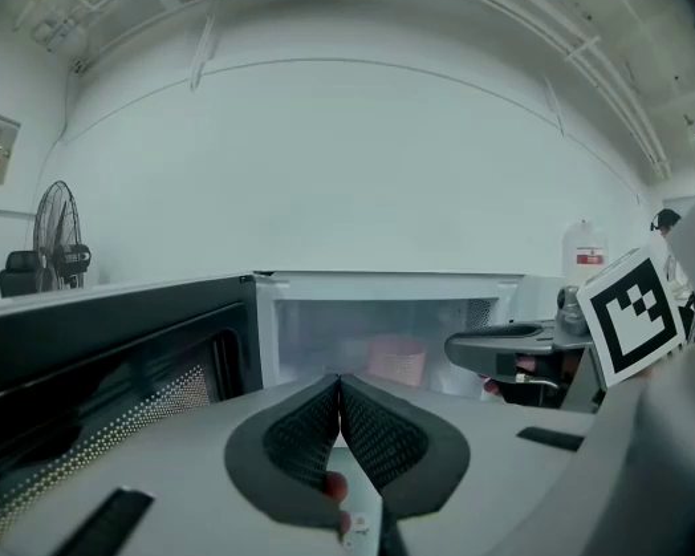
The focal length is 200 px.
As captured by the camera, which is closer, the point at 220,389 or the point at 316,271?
the point at 220,389

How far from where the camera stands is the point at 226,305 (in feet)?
0.430

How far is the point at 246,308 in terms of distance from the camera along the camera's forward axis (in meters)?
0.158

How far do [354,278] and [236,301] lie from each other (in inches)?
4.38

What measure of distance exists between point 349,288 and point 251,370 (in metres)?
0.125

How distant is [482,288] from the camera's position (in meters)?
0.218

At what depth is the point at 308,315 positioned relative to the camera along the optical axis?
1.485 ft

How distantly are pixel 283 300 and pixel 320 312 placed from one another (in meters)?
0.264

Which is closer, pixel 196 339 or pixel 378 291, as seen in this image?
pixel 196 339

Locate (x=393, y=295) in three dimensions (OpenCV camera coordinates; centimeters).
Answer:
(4.8, 1.8, 20.7)

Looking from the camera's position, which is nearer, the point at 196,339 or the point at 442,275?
the point at 196,339

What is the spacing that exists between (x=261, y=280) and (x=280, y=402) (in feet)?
0.444

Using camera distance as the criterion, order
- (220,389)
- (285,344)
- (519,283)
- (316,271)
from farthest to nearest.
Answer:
(285,344) > (519,283) > (316,271) > (220,389)

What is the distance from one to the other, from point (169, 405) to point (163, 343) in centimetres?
4.7

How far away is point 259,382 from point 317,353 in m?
0.265

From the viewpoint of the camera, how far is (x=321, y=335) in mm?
455

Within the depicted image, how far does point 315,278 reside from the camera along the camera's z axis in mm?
196

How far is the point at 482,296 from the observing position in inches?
8.65

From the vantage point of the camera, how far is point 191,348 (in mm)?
103

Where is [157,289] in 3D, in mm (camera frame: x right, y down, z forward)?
(-90, 6, 72)

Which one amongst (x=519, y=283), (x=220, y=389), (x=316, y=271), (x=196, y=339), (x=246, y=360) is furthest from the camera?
(x=519, y=283)

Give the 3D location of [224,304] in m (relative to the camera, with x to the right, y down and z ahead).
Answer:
(-0.089, 0.019, 0.129)

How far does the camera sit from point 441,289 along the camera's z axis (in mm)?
211
